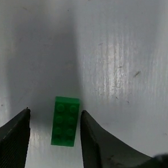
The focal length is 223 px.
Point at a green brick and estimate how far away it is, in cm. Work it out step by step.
Position in the image: (66, 121)
Opposite edges: (63, 146), (68, 97)
Size in pixels = √((68 − 63)² + (146 − 97)²) = 49 px
Physical size ≈ 3.3 cm
Depth = focal length × physical size ÷ size in pixels = 223 × 3.3 ÷ 49 = 15.0 cm
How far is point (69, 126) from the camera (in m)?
0.148
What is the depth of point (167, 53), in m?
0.140
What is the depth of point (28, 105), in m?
0.151
